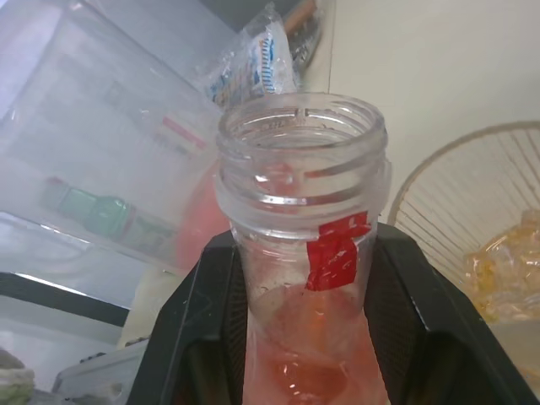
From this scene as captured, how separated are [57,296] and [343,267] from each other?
661 millimetres

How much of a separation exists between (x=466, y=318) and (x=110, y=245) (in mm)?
269

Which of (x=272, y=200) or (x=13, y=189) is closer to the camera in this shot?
(x=272, y=200)

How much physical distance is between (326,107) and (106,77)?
0.692ft

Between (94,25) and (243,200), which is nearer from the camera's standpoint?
(243,200)

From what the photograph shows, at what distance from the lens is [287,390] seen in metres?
0.084

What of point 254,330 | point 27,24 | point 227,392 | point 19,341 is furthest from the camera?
point 19,341

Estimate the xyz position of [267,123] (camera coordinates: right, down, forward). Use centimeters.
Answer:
(-0.1, -1.9, 8.0)

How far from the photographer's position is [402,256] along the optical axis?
0.226ft

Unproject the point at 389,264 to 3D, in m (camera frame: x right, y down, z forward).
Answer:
(0.024, 0.013, 0.068)

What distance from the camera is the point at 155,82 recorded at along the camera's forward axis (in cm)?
26.0

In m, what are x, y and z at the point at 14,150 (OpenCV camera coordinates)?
(-0.165, -0.032, 0.210)

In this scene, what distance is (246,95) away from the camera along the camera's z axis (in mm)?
437

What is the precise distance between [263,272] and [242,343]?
0.054 feet

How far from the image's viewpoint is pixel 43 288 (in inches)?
22.49

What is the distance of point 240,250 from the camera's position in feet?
0.250

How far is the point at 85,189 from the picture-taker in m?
0.235

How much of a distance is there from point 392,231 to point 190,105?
0.239 m

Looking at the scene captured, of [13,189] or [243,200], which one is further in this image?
[13,189]

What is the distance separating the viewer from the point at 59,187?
22.9 centimetres

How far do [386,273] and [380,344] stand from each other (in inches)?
0.73

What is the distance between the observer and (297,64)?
1.444 feet

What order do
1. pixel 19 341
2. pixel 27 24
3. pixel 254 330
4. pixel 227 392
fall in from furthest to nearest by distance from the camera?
pixel 19 341 > pixel 27 24 > pixel 254 330 > pixel 227 392
